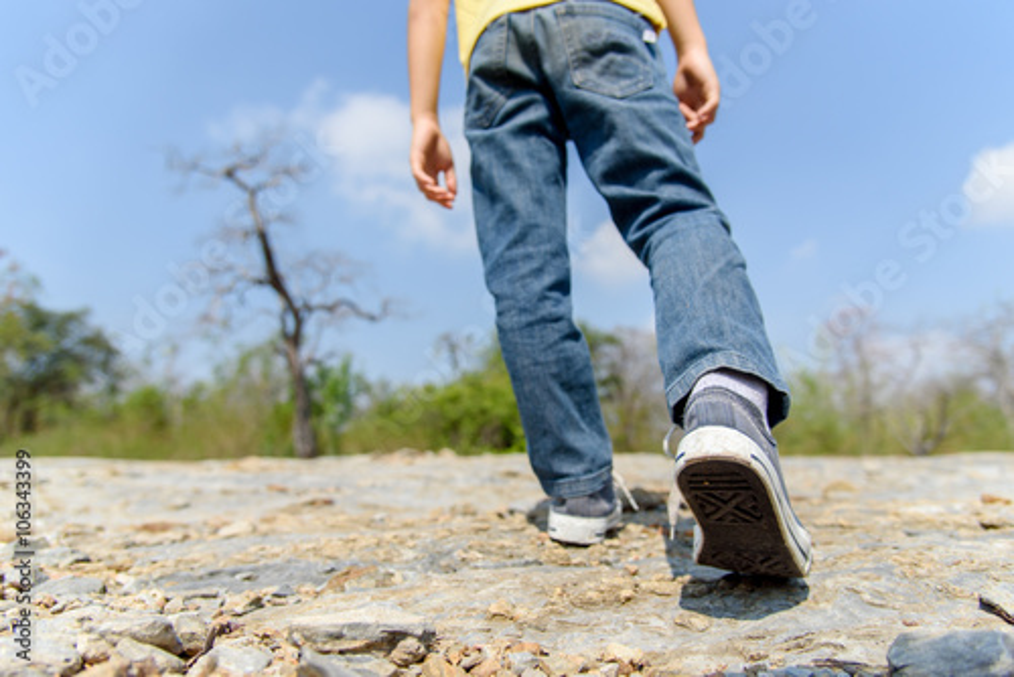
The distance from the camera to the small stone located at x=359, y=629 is 25.0 inches.
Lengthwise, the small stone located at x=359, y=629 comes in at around 4.4 inches.
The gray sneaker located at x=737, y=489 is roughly 3.0 inches across.
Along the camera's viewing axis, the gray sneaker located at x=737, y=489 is 25.4 inches out.
